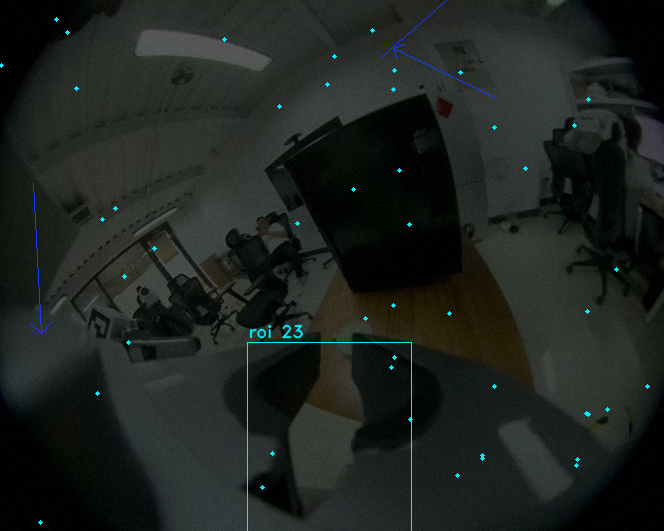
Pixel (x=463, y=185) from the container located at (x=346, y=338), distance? 1.62 m
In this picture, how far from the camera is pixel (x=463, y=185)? 1.09 m
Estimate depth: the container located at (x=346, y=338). 0.33 m
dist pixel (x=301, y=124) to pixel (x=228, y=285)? 2.16 m
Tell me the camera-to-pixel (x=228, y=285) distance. 1.46 m
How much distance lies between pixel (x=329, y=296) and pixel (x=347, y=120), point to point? 1.97 m
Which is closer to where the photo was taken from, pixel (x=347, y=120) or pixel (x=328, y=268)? Pixel (x=347, y=120)
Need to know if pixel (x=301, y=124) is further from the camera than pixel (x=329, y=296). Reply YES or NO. YES
